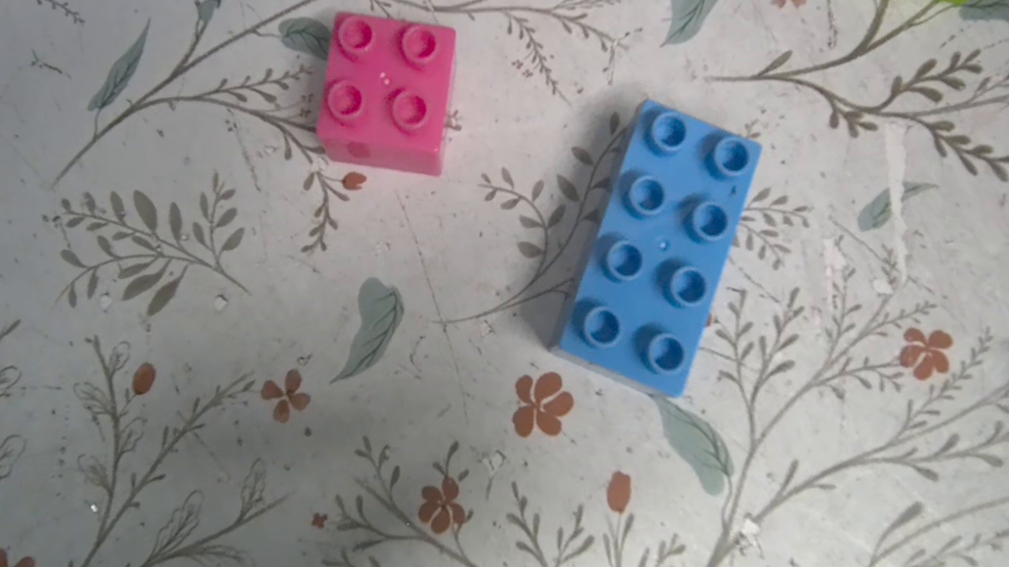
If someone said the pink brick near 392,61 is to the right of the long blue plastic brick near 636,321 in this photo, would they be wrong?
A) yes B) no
A) yes

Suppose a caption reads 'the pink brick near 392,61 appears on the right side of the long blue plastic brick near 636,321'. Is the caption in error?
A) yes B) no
A) yes

